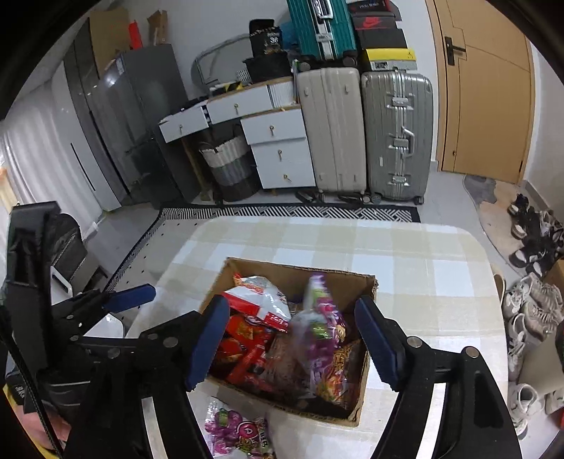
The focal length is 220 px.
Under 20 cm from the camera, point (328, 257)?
Nope
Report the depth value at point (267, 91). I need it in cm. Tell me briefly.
Its depth is about 90.6 cm.
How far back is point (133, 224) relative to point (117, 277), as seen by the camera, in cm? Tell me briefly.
Roughly 49.7 cm.
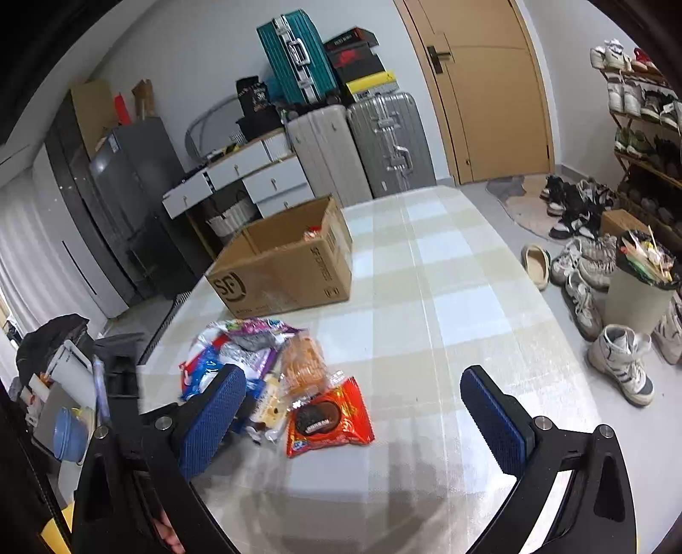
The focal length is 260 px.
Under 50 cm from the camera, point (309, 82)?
Nope
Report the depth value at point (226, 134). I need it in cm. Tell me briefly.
Its depth is about 146.8 cm.
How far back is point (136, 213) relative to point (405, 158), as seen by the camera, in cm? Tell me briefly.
Roughly 20.9 cm.
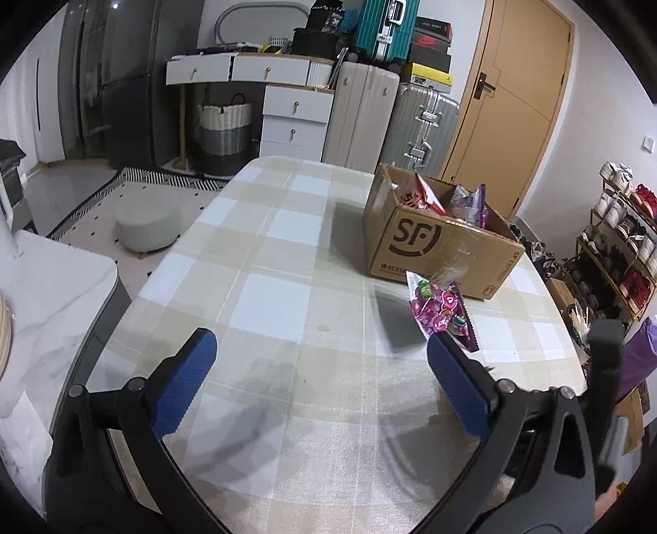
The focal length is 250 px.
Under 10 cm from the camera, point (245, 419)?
Nope
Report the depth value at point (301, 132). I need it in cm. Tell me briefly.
Its depth is about 123.6 cm.
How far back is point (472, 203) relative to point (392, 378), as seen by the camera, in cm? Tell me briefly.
Roughly 9.1 cm.
